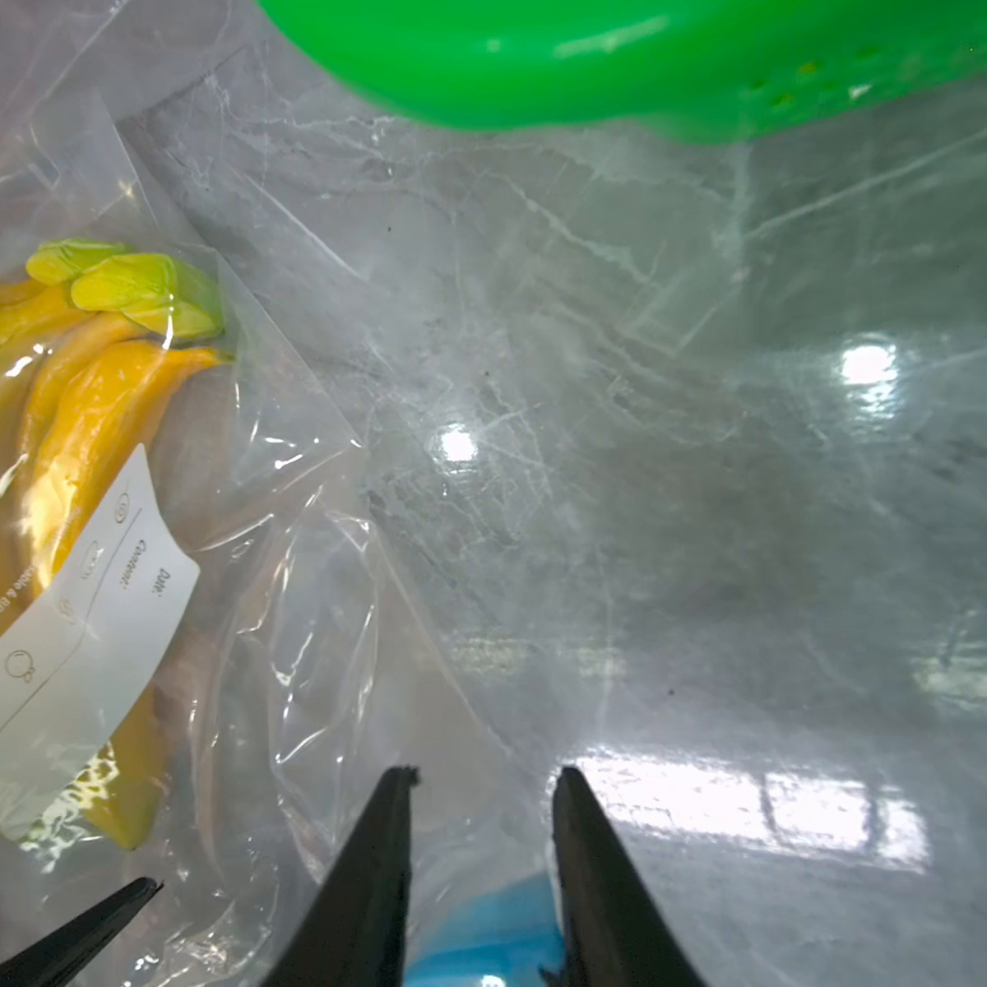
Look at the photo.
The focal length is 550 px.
In a straight line, how far is the bag at pixel (102, 457) from the fingertips in centimeters? Roughly is fine. Number only.
17
What lateral offset separates the white label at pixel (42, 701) from the gripper's fingertips in centimeters? Roughly is fine. Number only. Use signs: + is right.
-15
After going 10 centimeters forward, am I still short of the white label? Write 1 for yes and 0 for no.
0
